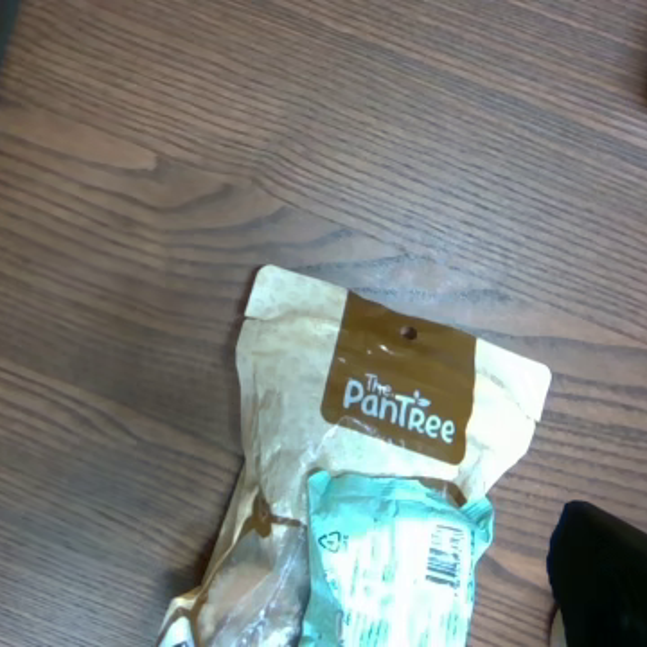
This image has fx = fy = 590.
On a round trip from its current spot to the barcode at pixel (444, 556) and back, does the gripper's outbound leg head left in the camera view?
No
Drag the barcode horizontally toward the nearest side edge of the frame. Which of its sides is at the front, right or left?
Right
